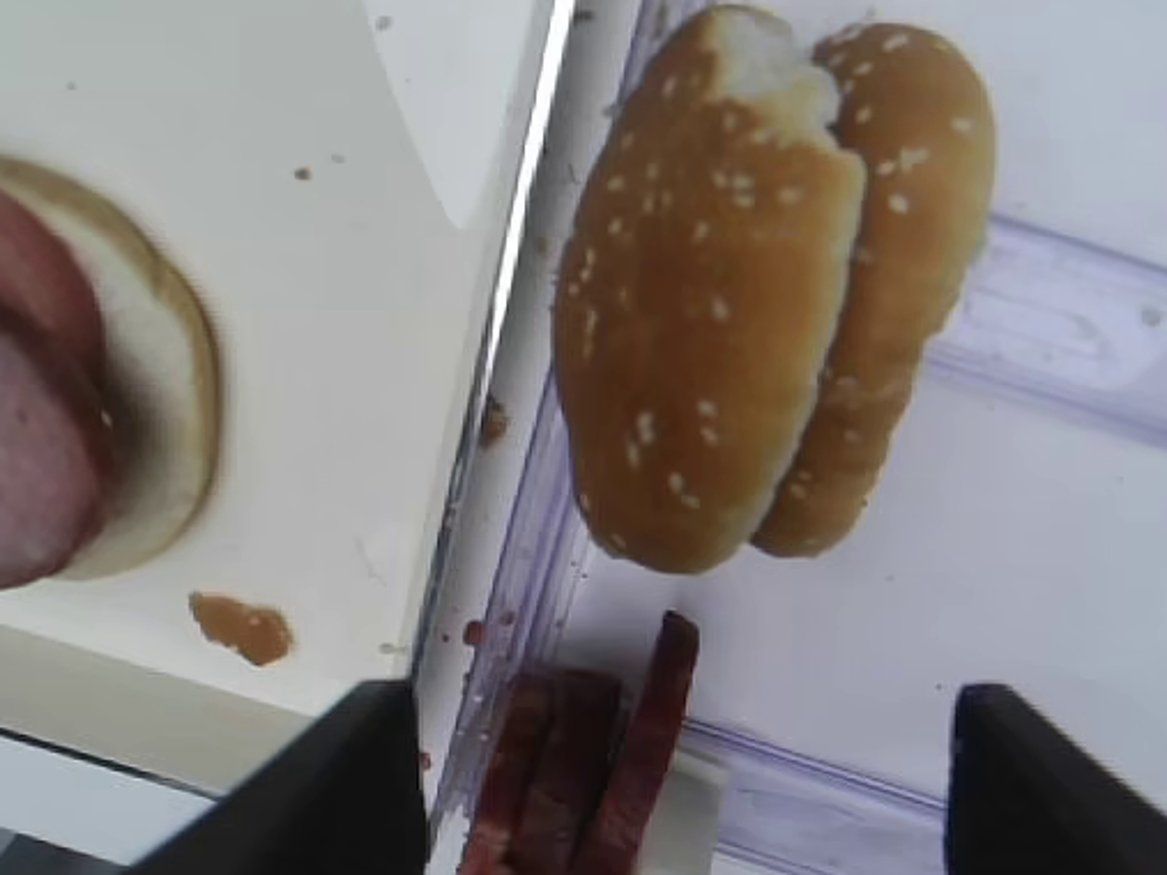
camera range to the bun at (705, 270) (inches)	5.2
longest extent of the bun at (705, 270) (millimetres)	78
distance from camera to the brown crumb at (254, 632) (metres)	0.269
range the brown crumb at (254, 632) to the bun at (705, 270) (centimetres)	18.4
